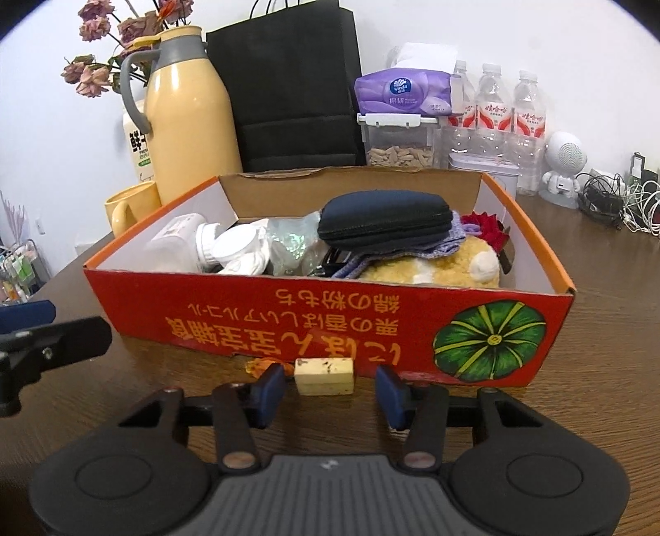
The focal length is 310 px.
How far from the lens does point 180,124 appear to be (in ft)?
1.076

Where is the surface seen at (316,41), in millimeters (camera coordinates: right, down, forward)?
(-21, -376, 332)

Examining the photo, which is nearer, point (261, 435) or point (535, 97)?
point (261, 435)

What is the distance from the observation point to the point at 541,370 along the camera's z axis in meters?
0.163

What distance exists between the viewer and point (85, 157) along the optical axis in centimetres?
69.0

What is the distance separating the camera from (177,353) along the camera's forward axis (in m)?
0.207

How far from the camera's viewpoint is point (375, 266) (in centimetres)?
17.1

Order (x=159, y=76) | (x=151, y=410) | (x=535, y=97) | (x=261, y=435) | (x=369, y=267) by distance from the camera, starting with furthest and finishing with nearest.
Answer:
(x=535, y=97), (x=159, y=76), (x=369, y=267), (x=261, y=435), (x=151, y=410)

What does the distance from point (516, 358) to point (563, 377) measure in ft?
0.194

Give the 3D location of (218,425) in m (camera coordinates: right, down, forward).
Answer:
(-0.028, 0.032, 0.069)

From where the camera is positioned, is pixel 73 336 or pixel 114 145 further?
pixel 114 145

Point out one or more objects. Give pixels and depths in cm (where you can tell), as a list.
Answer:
- red box [288, 317]: 15.8 cm
- cream block [324, 375]: 15.7 cm
- tabletop [597, 330]

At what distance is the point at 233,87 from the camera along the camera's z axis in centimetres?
41.4

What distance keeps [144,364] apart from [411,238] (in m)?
0.205

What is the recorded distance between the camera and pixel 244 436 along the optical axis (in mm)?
65

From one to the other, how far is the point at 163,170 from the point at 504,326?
44.5cm

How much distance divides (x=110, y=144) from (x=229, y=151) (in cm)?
61.0

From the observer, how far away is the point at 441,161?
0.411m
